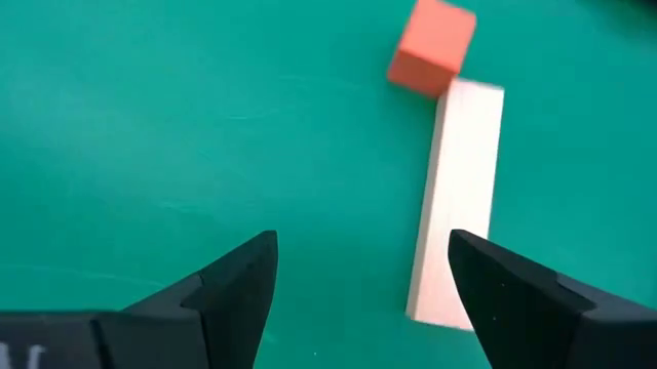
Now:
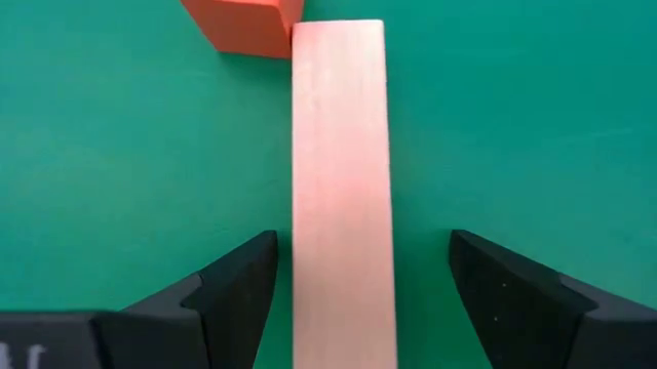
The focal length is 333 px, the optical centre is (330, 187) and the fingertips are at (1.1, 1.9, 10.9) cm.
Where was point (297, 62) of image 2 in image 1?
[448, 109]
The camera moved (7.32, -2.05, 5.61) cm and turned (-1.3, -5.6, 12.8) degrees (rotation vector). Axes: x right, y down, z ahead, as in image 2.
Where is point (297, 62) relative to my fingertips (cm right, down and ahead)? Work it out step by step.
Same point in image 1: (448, 109)
Lens distortion: small
Corrected for the turn = (448, 109) rotated by (1.3, 5.6, -12.8) degrees = (464, 69)
Shift in x = 464 - 297 = 167 px
Pixels from centre = 464 - 330 = 134 px
Depth = (focal length * move right - pixels from centre * move ahead) / shift = (333 * 7.32 - 134 * 5.61) / 167 = (2437.56 - 751.74) / 167 = 1685.82 / 167 = 10.1 cm
Right of the camera = (x - centre x) * depth / focal length = (297 - 330) * 10.1 / 333 = -1.0 cm
Down from the camera = (y - centre y) * depth / focal length = (62 - 187) * 10.1 / 333 = -3.8 cm
Offset = (right, down, depth) - fingertips = (-1.0, -3.8, 10.1) - (1.1, 1.9, 10.9) = (-2.1, -5.7, -0.8) cm
Between the fingers? no
